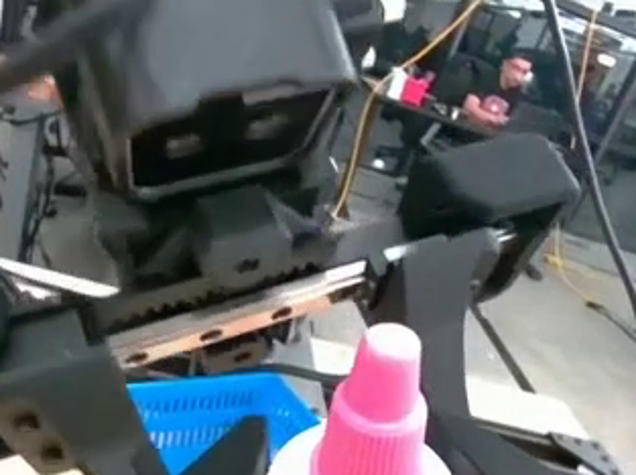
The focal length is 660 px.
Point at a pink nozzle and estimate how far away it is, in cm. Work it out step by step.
Pixel: (366, 473)
Opposite edges: (326, 425), (423, 430)
Size in pixels = √((423 - 326)² + (430 - 425)²) = 97 px
Physical size ≈ 1.2 cm
Depth = focal length · physical size / size in pixels = 660 · 1.2 / 97 = 8.2 cm
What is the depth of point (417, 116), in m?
3.876
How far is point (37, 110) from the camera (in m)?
1.356
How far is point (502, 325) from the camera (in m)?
3.429
